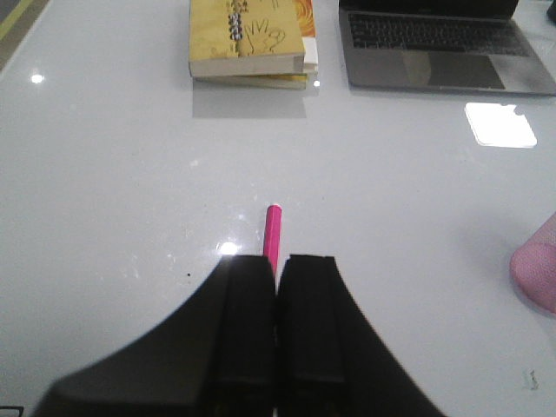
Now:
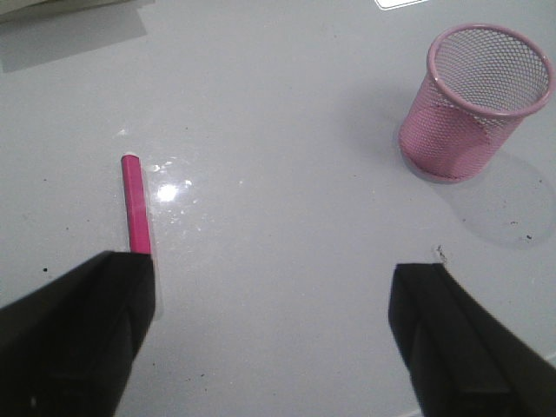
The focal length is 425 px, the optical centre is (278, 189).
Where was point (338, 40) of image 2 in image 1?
[466, 164]
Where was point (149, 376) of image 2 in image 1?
hidden
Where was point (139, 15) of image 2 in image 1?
[303, 102]
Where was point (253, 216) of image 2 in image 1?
[365, 288]
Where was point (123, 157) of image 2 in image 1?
[271, 206]
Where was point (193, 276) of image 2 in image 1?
hidden
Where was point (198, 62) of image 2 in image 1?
[343, 149]
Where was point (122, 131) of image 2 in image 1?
[272, 186]
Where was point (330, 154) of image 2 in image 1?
[443, 256]
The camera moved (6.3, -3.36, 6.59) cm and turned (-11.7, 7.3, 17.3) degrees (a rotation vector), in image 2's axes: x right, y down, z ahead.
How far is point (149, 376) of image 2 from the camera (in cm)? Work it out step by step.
Match in image 1: hidden, so can't triangulate
Estimated depth ≈ 29.9 cm
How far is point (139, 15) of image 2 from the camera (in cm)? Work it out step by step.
Match in image 1: (303, 102)
Lens distortion: small
Corrected for the turn = (303, 102) rotated by (11.7, -7.3, -17.3) degrees = (207, 11)
Disparity in x = 207 - 139 = 68 px
Pixels from centre = 207 - 278 = -71 px
Depth = (focal length · move right - pixels from centre · move ahead) / disparity = (425 · 6.3 - (-71) · 6.59) / 68 = (2677.5 - (-467.89)) / 68 = 3145.39 / 68 = 46.3 cm
